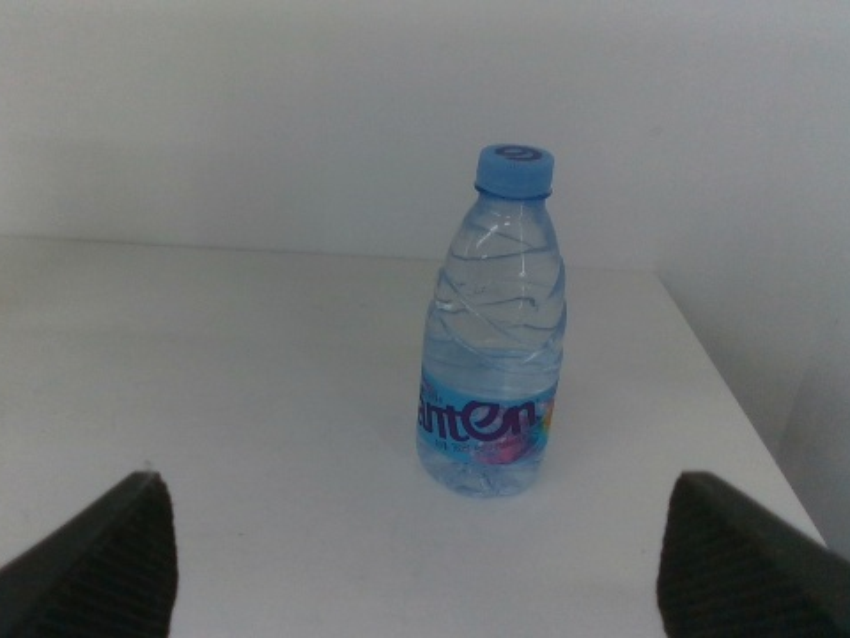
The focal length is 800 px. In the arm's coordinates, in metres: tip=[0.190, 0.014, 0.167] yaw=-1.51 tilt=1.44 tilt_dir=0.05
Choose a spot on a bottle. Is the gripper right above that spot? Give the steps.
Bottle: at (496, 311)
Going straight down, the gripper lands: below the image
Offset right in the image: about 0.050 m
Offset up in the image: about 0.222 m
Image right, in the arm's axes = (cos(yaw), sin(yaw)) = (cos(-1.51), sin(-1.51)) = (0.061, -0.998)
Image up, in the arm's axes = (-sin(yaw), cos(yaw)) = (0.998, 0.061)
Move = offset right * image right + offset up * image up = 0.050 * (0.061, -0.998) + 0.222 * (0.998, 0.061) = (0.225, -0.036) m
Goal = tip + move = (0.190, 0.014) + (0.225, -0.036) = (0.415, -0.022) m
Distance to move = sqrt(0.225^2 + (-0.036)^2) = 0.228 m
Lined up (within 0.02 m)? 0.228 >= 0.02, so no
